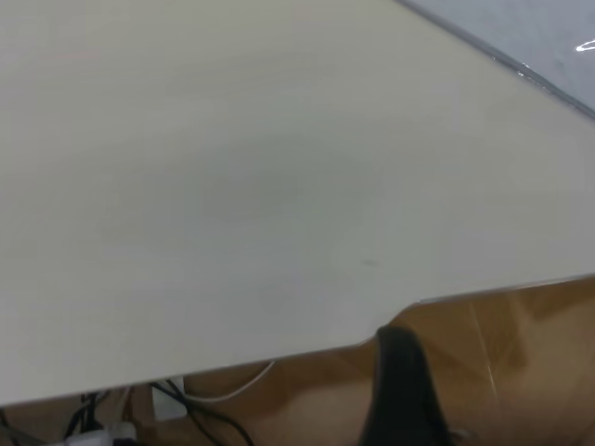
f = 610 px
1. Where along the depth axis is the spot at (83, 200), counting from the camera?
45.7 cm
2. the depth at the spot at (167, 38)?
50.0 cm
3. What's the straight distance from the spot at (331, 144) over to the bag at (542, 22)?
21.2 cm
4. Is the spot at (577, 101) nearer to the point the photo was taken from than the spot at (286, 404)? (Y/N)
Y
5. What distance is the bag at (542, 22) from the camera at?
52.0 cm
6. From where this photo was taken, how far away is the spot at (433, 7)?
51.9 cm
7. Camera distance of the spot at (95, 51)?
49.3 cm
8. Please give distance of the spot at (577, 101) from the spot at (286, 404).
91.3 cm
